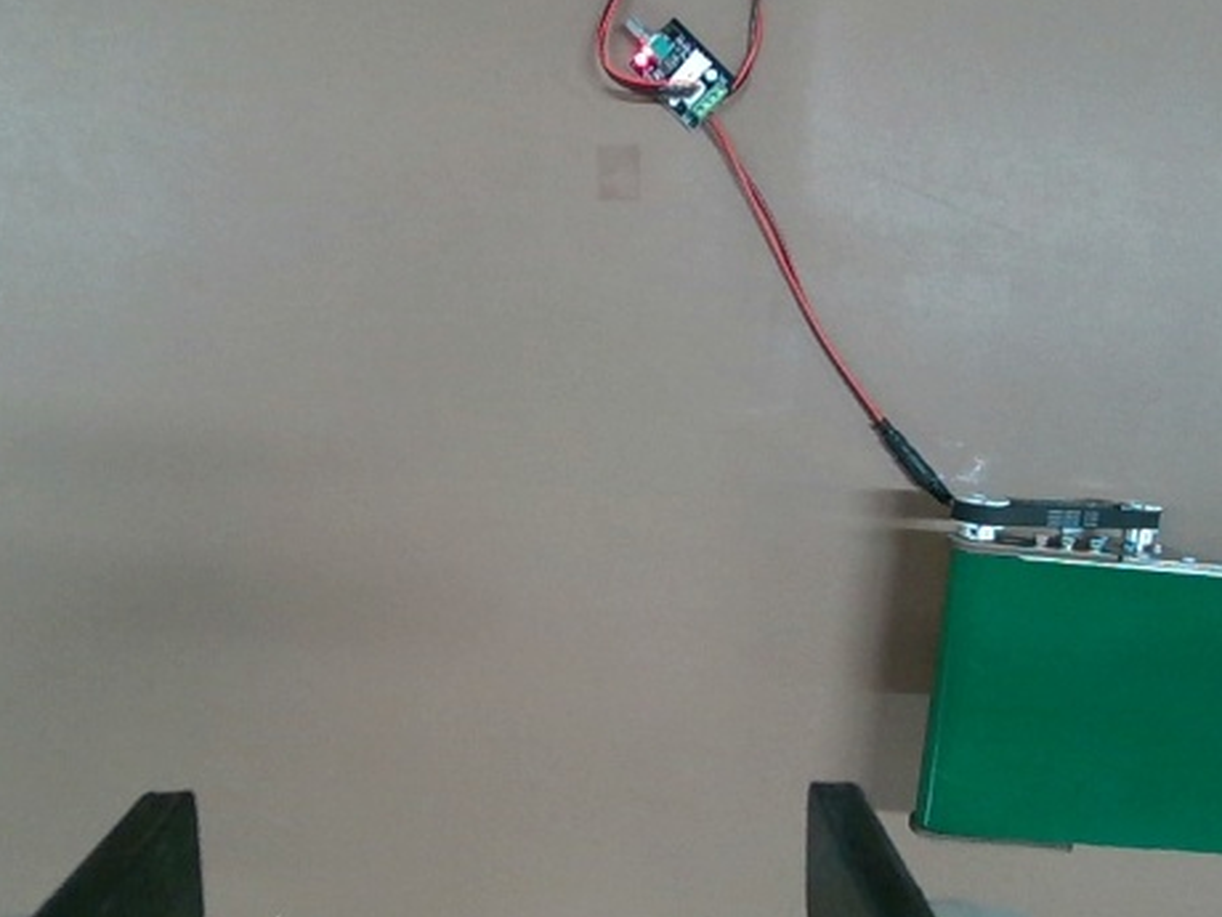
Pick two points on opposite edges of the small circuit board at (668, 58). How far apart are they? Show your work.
Real span ≈ 5.5 cm
Endpoints: (642, 32), (715, 106)
Span in the image = √((715 − 642)² + (106 − 32)²) = 104 px
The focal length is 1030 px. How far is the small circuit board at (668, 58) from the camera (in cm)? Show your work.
Distance from the camera = focal length × real span ÷ span in the image = 1030 × 5.5 ÷ 104 = 54.5 cm
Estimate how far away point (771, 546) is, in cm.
58.3
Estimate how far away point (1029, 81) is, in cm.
55.8
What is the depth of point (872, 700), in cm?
59.4
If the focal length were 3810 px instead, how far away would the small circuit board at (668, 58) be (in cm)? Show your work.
Distance from the camera = focal length × real span ÷ span in the image = 3810 × 5.5 ÷ 104 = 201.5 cm
